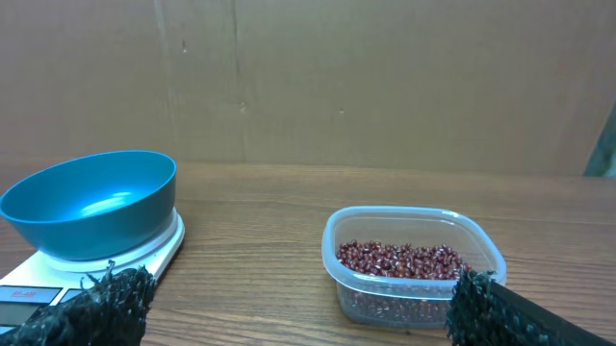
1. Would the centre of the photo get closer to the bowl at (94, 227) if the bowl at (94, 227) were nudged slightly rightward?
yes
2. Does a rightward nudge carry the bowl at (94, 227) away from the centre or toward the centre of the image?
toward the centre
